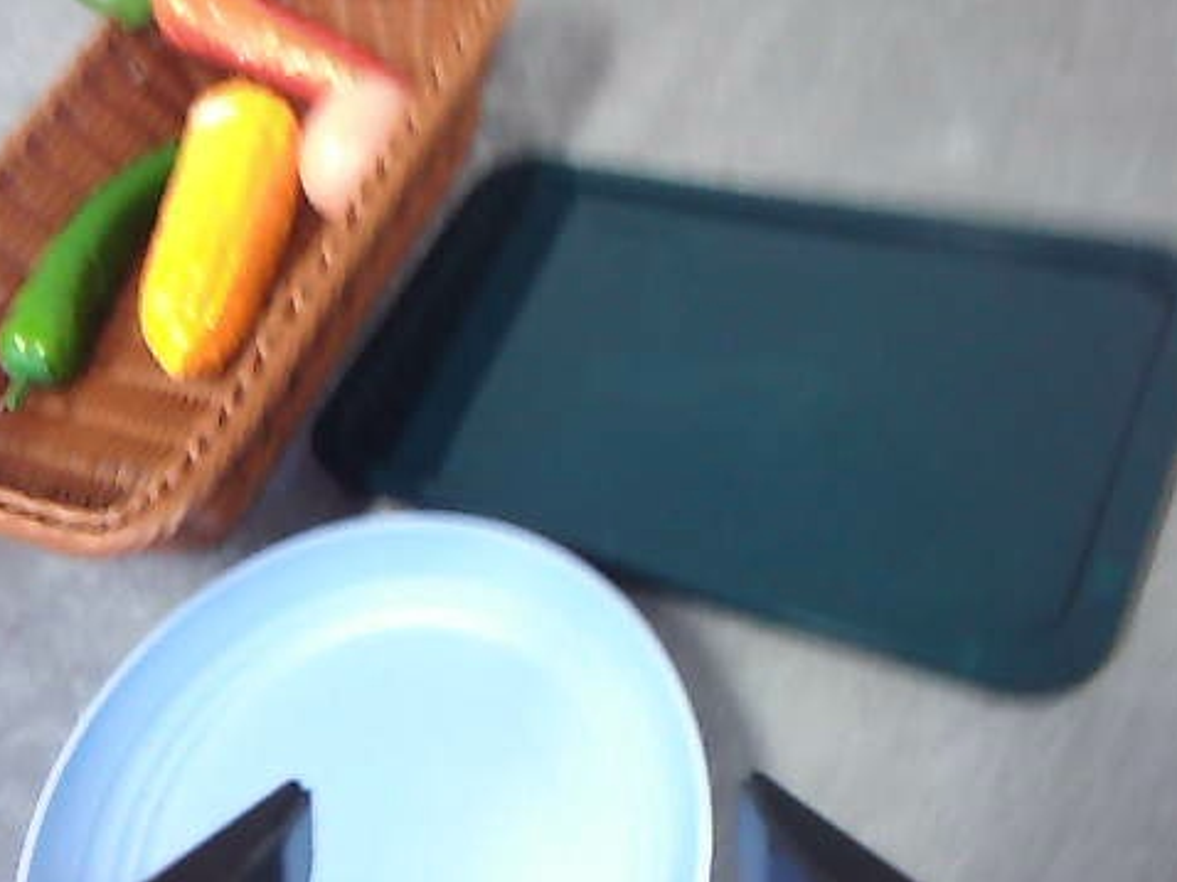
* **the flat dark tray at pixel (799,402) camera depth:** 0.357 meters
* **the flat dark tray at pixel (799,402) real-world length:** 0.273 meters
